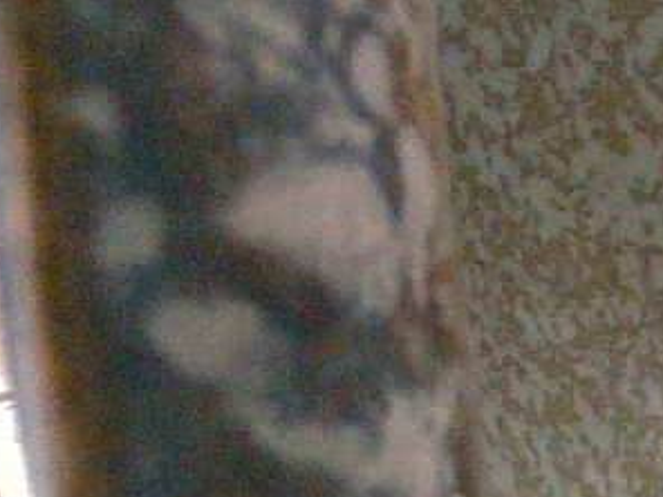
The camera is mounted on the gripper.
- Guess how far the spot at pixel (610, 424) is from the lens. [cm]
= 13.5
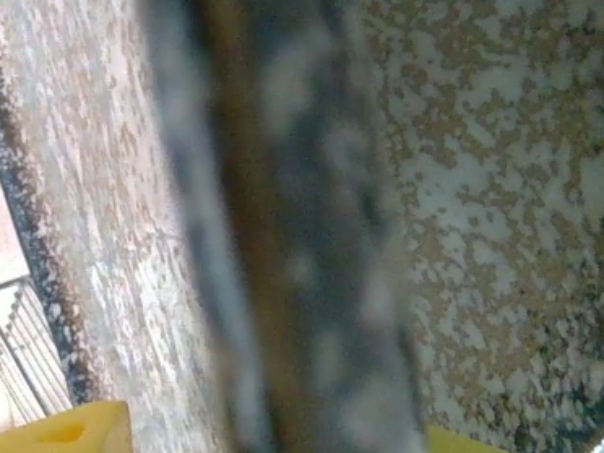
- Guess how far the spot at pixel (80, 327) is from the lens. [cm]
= 24.9
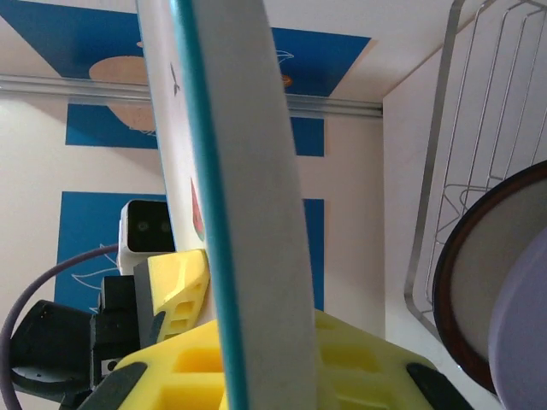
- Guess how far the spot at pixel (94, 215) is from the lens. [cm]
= 76.6
